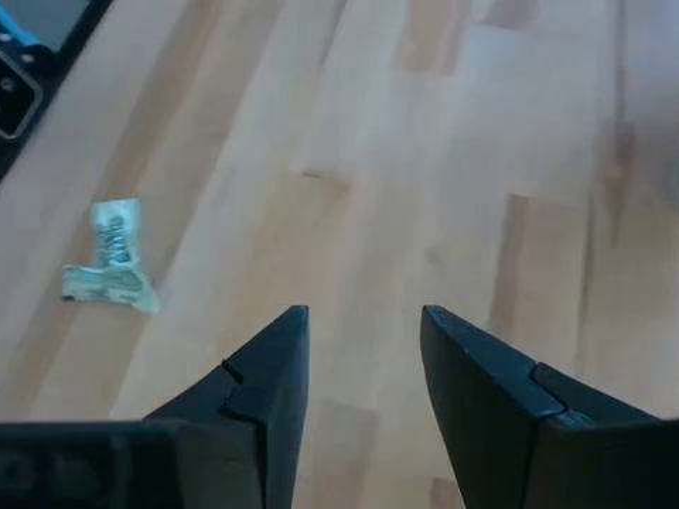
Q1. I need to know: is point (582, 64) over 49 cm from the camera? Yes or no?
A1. No

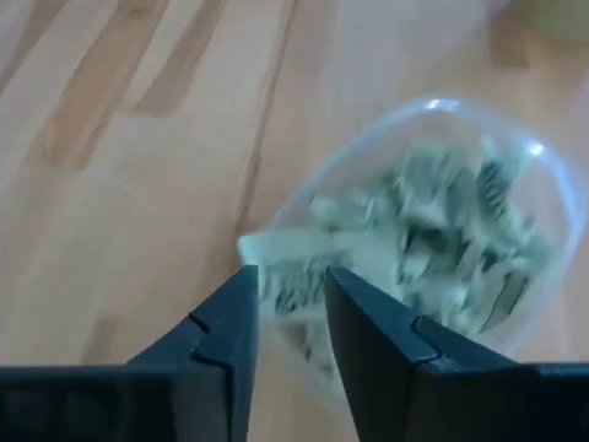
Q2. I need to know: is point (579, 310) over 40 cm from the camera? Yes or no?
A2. No

